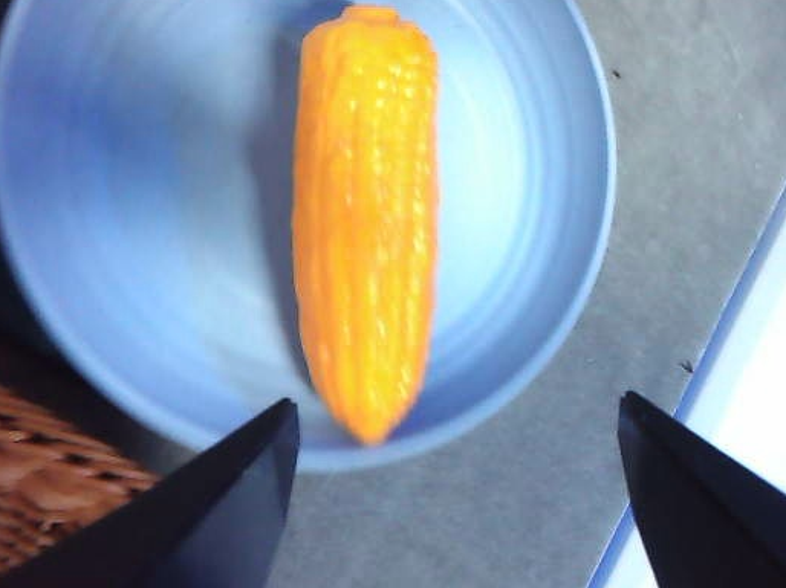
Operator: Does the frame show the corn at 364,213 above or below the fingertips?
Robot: Above.
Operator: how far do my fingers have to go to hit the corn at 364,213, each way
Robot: Left by 1.3 inches; up by 0.1 inches; forward by 4.4 inches.
